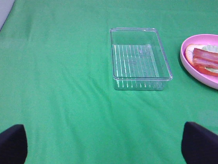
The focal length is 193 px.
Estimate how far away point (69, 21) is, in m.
0.65
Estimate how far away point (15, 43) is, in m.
0.56
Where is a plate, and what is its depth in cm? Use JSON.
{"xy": [194, 72], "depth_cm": 48.2}
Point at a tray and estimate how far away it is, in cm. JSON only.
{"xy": [140, 55], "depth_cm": 55.3}
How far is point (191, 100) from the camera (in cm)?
45.8
